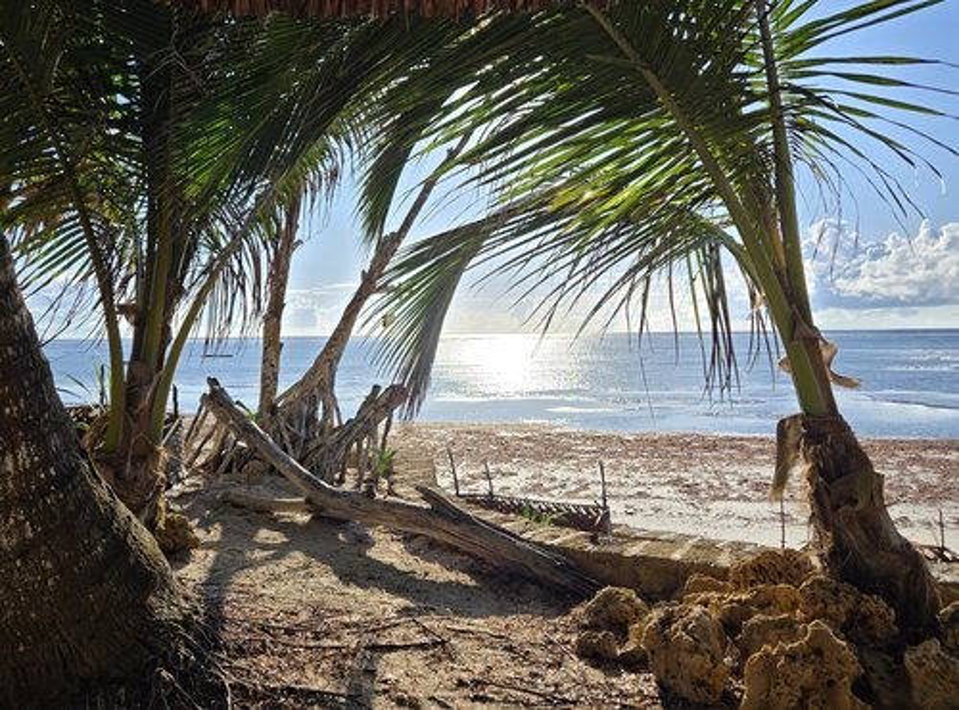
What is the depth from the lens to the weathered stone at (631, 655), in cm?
224.4
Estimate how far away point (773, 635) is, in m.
2.02
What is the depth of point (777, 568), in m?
2.42
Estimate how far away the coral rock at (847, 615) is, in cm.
201.8
